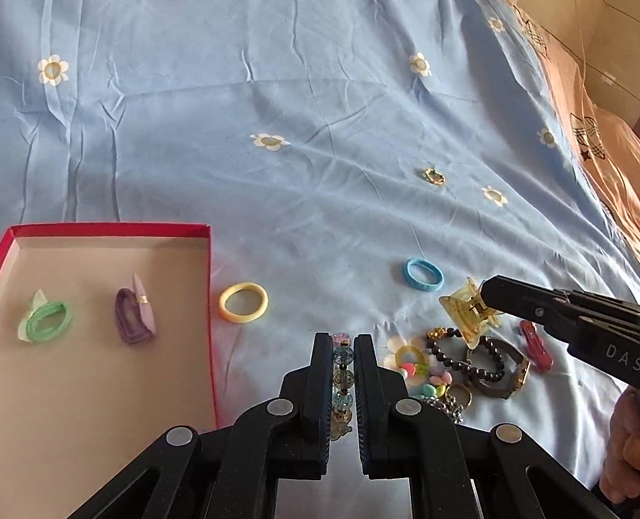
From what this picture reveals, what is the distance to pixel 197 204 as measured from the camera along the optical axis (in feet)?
0.991

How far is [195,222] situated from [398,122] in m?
0.360

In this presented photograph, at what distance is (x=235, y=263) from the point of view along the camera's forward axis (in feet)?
0.915

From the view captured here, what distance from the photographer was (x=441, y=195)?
379 millimetres

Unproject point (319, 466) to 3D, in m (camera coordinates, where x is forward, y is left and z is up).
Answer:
(0.066, 0.001, -0.048)

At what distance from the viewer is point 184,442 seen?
0.066 meters

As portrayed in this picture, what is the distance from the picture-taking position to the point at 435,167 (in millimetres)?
452

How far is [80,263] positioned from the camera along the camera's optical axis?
231mm

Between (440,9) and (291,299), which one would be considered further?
(440,9)

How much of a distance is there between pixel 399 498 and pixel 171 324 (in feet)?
0.650

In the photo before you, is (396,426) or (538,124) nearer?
(396,426)

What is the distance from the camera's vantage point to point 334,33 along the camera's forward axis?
1.444ft

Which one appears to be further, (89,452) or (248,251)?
(248,251)

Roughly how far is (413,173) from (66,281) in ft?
1.385

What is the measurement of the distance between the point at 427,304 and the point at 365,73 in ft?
1.307

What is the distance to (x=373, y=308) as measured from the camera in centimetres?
27.1

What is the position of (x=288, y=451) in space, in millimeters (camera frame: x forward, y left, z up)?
(68, 8, -46)
